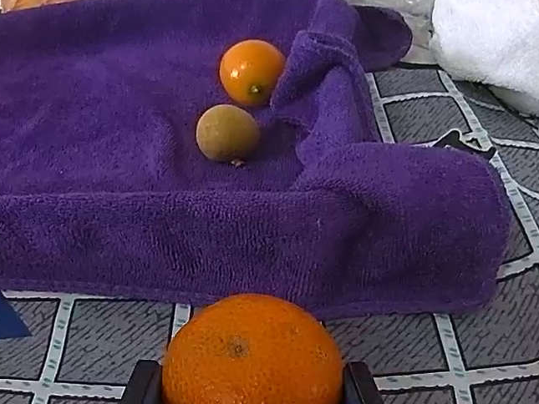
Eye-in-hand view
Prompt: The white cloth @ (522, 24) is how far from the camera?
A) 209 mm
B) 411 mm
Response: A)

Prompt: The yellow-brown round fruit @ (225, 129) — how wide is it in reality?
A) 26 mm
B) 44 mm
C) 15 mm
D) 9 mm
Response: A)

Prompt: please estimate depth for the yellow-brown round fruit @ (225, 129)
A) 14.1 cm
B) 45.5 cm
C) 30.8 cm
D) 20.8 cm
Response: D)

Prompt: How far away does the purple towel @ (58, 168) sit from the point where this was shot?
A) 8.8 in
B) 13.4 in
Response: A)

